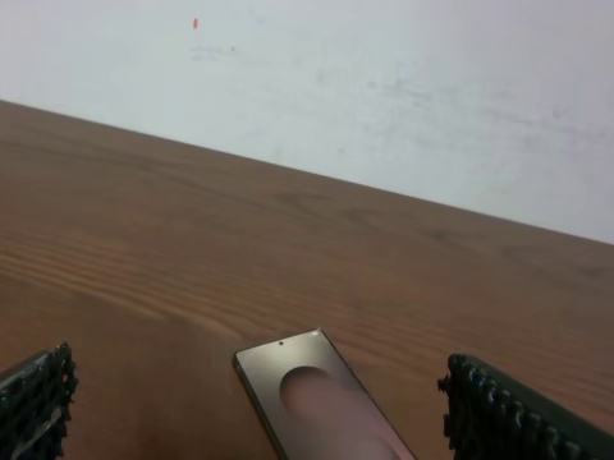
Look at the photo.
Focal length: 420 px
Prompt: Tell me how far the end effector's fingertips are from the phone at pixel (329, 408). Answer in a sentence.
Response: The separation between the fingertips and the phone at pixel (329, 408) measures 0.213 meters.

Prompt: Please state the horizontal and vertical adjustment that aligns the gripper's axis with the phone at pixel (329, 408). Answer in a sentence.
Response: Aligning the claw with the phone at pixel (329, 408) in gripper coordinates takes 0.042 meters to the right and 0.163 meters down.

